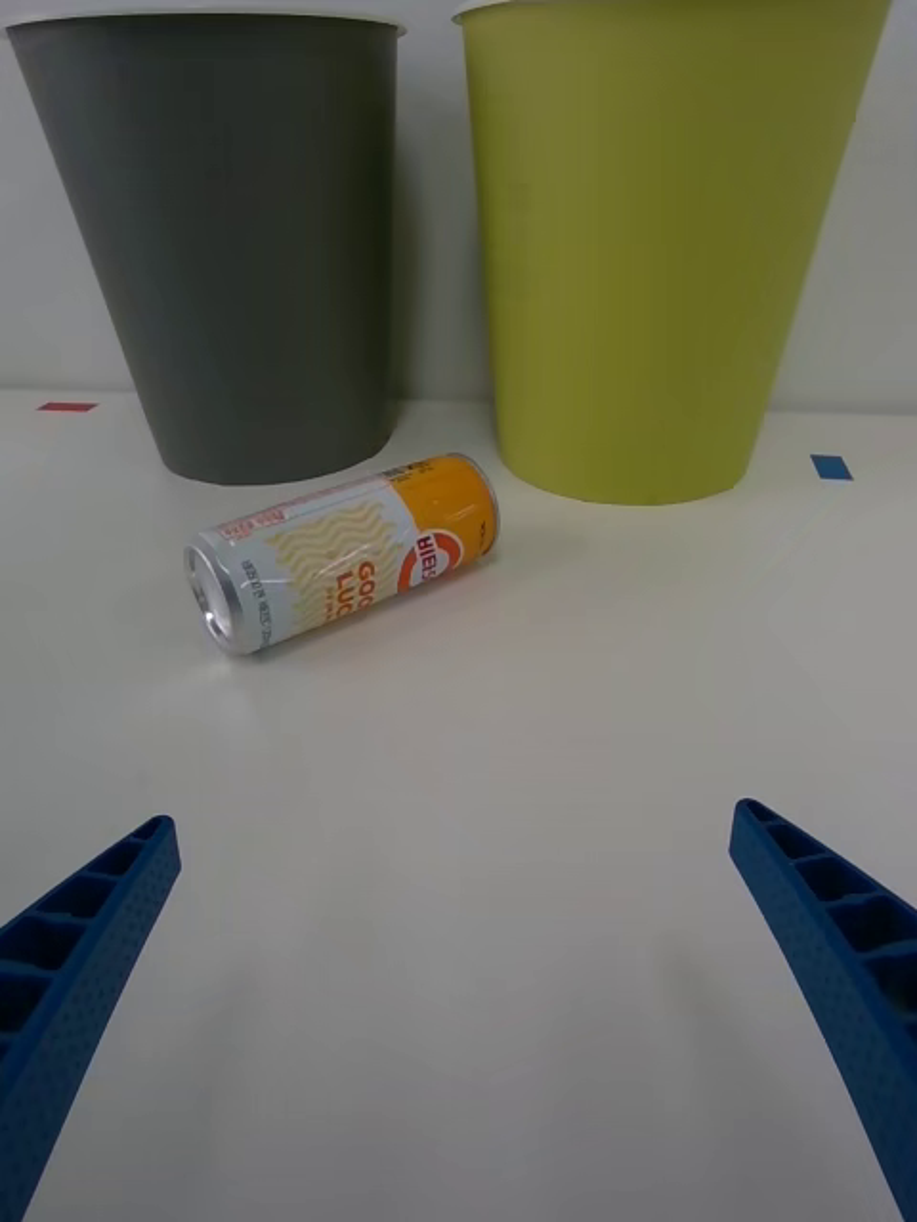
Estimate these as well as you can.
So how far away from us is the can in this picture? 31 centimeters.
How long is the can, measured along its longest visible side? 14 centimeters.
For a 7 centimeters opening, is the can narrow enough? Yes.
